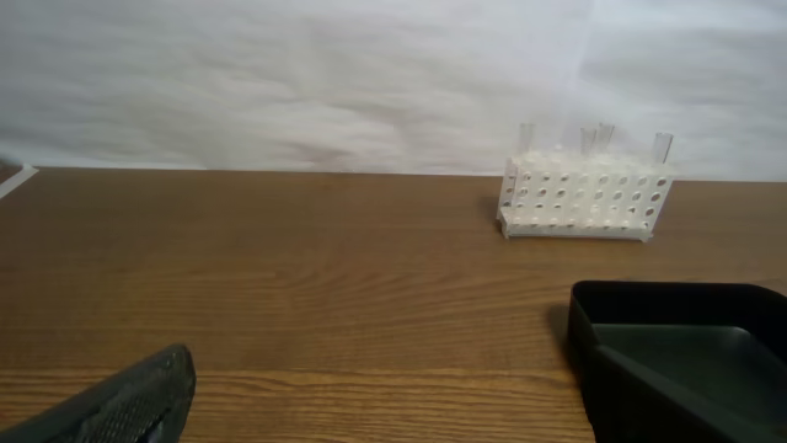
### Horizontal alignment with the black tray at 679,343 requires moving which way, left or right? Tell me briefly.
Should be right.

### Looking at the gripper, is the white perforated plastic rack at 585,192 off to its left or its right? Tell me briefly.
Going by the photo, right.

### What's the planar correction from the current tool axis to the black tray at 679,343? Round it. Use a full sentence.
It's 10 inches right and 7 inches down in the gripper's frame.

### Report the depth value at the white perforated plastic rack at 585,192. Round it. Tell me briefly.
Roughly 18 inches from the viewpoint.

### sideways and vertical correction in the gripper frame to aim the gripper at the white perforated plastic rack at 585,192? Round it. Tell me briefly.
Go 9 inches right and 4 inches down.

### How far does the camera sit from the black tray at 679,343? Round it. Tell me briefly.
Approximately 13 inches.

